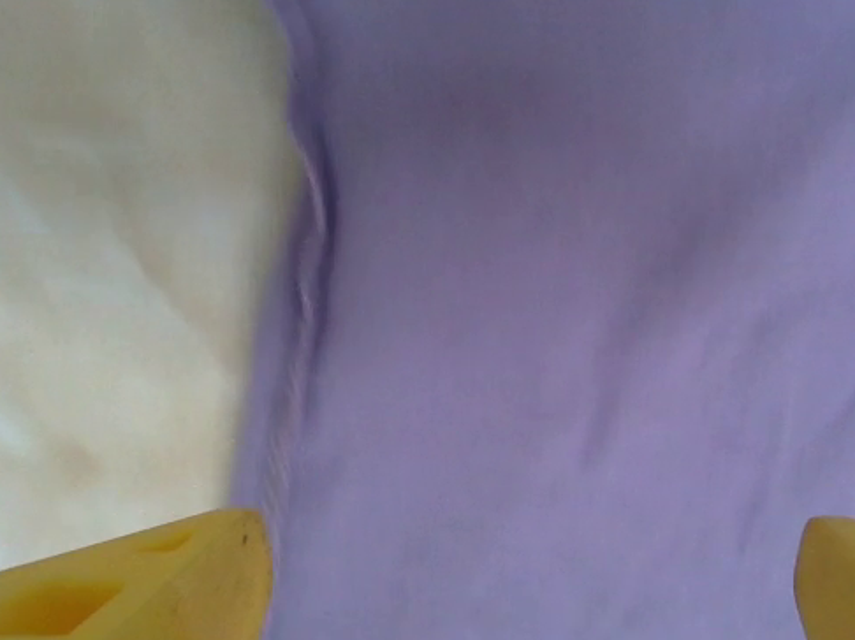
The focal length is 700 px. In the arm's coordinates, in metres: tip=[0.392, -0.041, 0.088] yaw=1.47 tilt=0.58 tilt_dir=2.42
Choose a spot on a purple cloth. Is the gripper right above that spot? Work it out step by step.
Purple cloth: pixel (699, 247)
Going straight down, the gripper lands at: (420, 441)
Error right in the image: about 0.074 m
Error up in the image: about 0.049 m
Image right, in the arm's axes = (cos(yaw), sin(yaw)) = (cos(1.47), sin(1.47)) = (0.101, 0.995)
Image up, in the arm's axes = (-sin(yaw), cos(yaw)) = (-0.995, 0.101)
Move = error right * image right + error up * image up = 0.074 * (0.101, 0.995) + 0.049 * (-0.995, 0.101) = (-0.041, 0.079) m
Goal = tip + move = (0.392, -0.041) + (-0.041, 0.079) = (0.351, 0.038) m
Distance to move = sqrt((-0.041)^2 + 0.079^2) = 0.089 m
Lined up (within 0.02 m)? 0.089 >= 0.02, so no
